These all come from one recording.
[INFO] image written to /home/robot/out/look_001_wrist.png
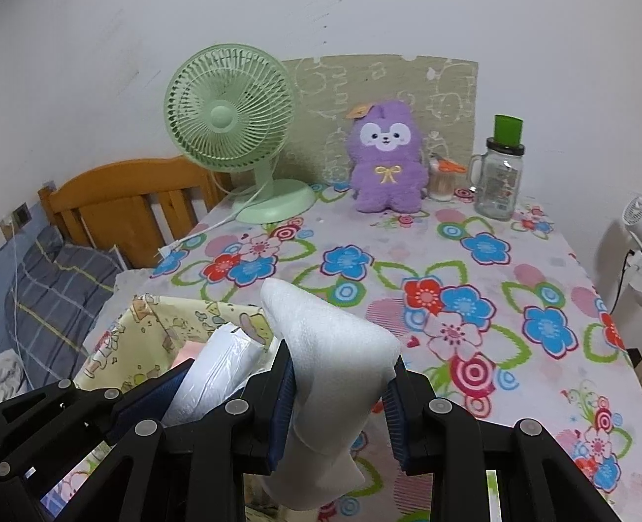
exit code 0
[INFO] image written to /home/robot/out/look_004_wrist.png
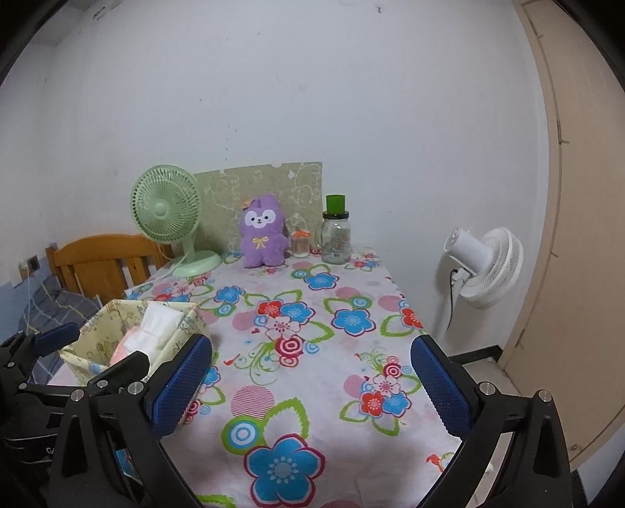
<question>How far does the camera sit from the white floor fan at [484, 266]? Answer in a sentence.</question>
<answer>The white floor fan at [484, 266] appears at a camera distance of 0.633 meters.</answer>
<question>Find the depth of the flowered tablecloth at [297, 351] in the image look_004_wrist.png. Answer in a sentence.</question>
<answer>The flowered tablecloth at [297, 351] in the image look_004_wrist.png sits 0.371 meters from the camera.</answer>
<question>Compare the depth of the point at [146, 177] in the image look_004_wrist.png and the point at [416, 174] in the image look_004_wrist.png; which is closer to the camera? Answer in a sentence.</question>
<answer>Looking at the point at [146, 177] in the image look_004_wrist.png and the point at [416, 174] in the image look_004_wrist.png, the camera sits closer to the point at [146, 177] in the image look_004_wrist.png.</answer>
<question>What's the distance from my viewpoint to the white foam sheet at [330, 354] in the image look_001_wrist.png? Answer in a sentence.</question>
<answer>The z-distance from the camera to the white foam sheet at [330, 354] in the image look_001_wrist.png is 0.100 meters.</answer>
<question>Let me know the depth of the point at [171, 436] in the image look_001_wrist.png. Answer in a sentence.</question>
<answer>Along the camera's viewing axis, the point at [171, 436] in the image look_001_wrist.png is 0.068 meters out.</answer>
